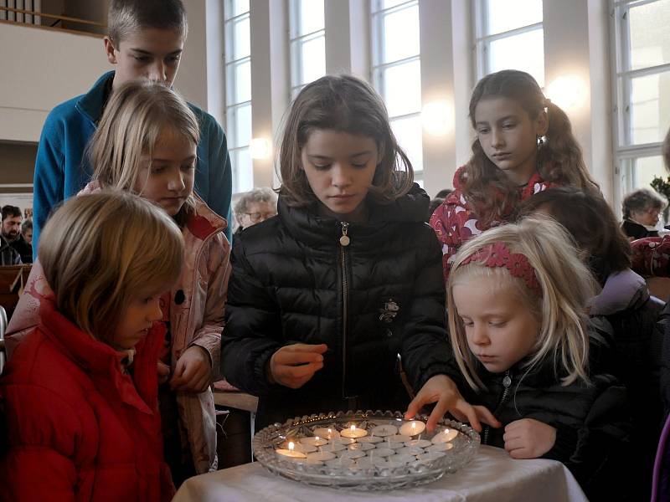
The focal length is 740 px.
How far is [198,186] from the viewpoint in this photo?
7.96 feet

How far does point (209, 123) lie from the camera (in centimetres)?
244

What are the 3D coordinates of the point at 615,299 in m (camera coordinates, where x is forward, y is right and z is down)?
(2.11, 0.80, 0.14)

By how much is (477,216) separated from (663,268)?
0.70 metres

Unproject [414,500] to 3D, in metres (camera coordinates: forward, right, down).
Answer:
(1.15, 0.12, 0.39)

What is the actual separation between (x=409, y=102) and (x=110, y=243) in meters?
9.76

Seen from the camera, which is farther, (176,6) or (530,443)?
(176,6)

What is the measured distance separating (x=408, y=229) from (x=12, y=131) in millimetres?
11817

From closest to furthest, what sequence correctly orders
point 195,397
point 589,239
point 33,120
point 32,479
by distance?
point 32,479
point 195,397
point 589,239
point 33,120

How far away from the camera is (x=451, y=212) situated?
2.67 m

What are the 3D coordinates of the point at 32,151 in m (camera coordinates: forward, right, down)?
(13.55, -5.53, -1.81)

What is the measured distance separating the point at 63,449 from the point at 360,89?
1069mm

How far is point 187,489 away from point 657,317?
1.47 m

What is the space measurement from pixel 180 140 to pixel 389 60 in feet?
31.7

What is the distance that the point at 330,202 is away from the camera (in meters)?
1.77

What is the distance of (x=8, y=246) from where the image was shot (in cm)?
768

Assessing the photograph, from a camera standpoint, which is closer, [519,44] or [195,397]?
[195,397]

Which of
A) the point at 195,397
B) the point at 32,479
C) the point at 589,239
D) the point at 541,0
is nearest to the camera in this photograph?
the point at 32,479

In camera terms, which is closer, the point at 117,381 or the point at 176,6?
the point at 117,381

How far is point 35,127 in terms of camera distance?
12.5 metres

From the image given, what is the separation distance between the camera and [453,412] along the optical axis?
1.61 meters

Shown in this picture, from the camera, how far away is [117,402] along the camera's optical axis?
5.15 feet

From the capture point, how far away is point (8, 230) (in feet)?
27.1
